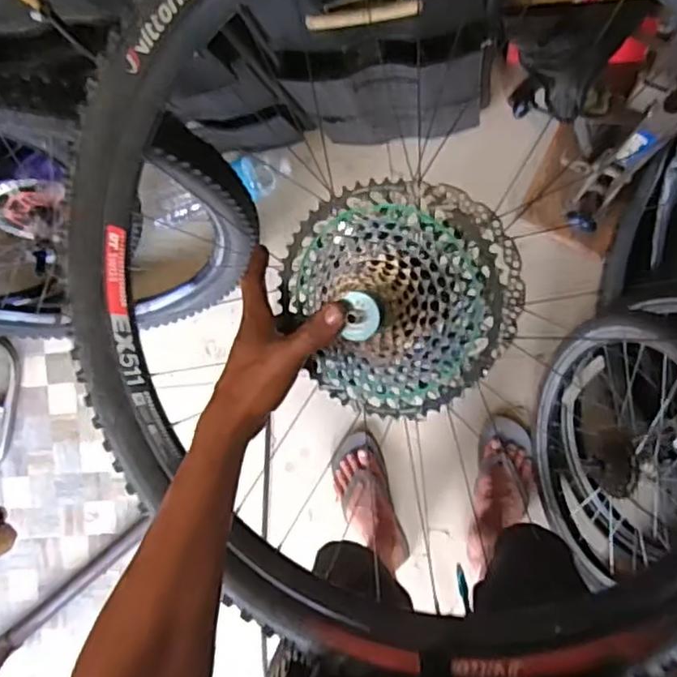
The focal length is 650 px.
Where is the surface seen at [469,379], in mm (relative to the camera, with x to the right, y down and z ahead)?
(107, 32, 524)

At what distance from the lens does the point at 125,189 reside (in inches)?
25.83

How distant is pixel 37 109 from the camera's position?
0.807 metres

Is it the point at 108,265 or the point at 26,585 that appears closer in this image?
the point at 108,265

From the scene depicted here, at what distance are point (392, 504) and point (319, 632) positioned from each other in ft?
2.269

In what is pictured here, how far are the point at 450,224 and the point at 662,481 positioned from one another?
0.791 meters

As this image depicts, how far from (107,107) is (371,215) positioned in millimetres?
291

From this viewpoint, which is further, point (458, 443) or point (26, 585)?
point (26, 585)

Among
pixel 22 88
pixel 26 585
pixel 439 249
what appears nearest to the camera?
pixel 439 249

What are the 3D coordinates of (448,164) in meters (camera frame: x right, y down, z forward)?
(0.222, -0.350, 1.269)

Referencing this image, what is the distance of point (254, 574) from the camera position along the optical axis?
2.175 feet

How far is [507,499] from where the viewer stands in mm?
1249

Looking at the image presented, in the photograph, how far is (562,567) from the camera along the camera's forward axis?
2.903ft

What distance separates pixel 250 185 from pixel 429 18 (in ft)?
1.982

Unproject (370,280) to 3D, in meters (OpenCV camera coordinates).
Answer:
(0.026, -0.046, 0.501)

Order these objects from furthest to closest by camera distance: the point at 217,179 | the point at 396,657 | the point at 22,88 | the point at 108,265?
the point at 217,179, the point at 22,88, the point at 108,265, the point at 396,657

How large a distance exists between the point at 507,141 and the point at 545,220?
17.0cm

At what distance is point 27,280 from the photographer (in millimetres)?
1319

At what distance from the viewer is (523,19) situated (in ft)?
2.925

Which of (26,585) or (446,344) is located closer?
(446,344)

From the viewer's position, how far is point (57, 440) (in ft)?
4.731

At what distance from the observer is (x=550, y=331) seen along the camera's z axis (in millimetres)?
1252

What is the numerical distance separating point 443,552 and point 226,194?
78.7 cm
